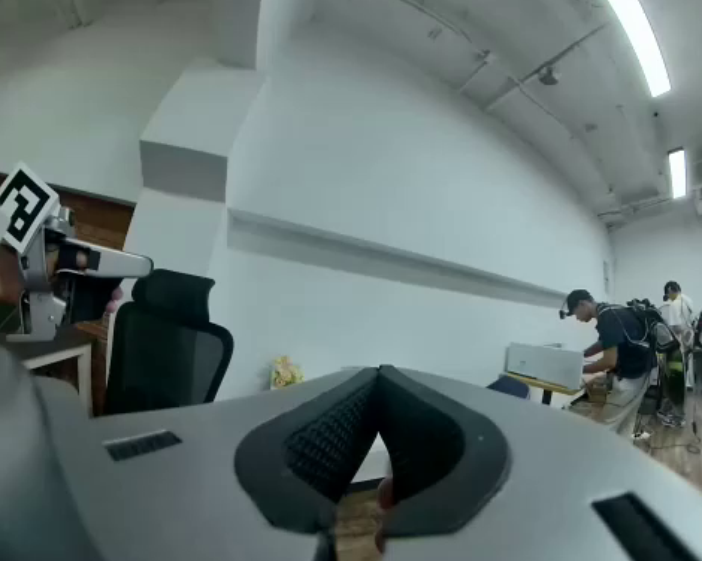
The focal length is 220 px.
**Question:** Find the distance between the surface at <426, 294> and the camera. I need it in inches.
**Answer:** Roughly 53.3 in from the viewpoint.

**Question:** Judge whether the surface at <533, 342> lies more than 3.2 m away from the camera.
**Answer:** No

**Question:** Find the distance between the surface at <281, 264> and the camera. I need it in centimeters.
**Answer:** Roughly 110.9 cm from the viewpoint.

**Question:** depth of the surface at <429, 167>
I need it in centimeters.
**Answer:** About 124.4 cm.

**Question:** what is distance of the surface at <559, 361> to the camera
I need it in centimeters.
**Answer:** Depth: 110.5 cm.

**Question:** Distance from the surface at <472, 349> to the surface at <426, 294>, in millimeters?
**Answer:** 586 mm

